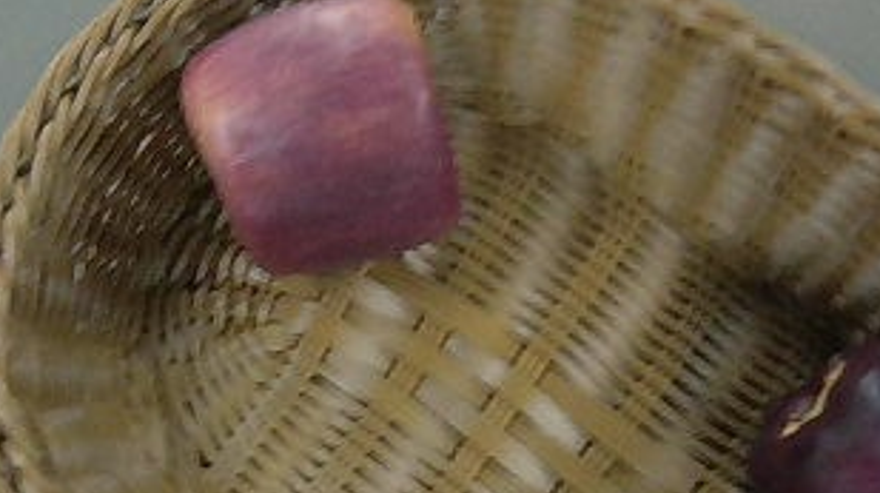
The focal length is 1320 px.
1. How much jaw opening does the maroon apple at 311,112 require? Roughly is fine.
6 cm.
